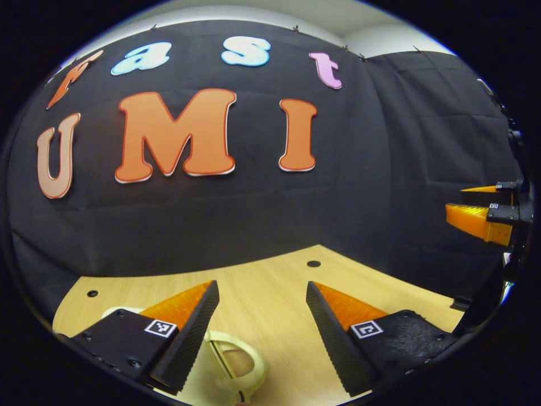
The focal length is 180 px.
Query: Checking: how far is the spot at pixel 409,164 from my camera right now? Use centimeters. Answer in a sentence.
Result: The depth is 47.1 cm.
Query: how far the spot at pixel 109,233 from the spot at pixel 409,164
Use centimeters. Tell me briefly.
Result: Around 102.9 cm.
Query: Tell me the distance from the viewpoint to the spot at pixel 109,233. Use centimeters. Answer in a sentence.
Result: That's 40.0 cm.
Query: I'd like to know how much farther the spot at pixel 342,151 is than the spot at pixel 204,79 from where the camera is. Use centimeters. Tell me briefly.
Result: 26.8 cm.
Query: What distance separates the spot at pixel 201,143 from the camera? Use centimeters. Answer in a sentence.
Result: It's roughly 47.3 cm from the lens.
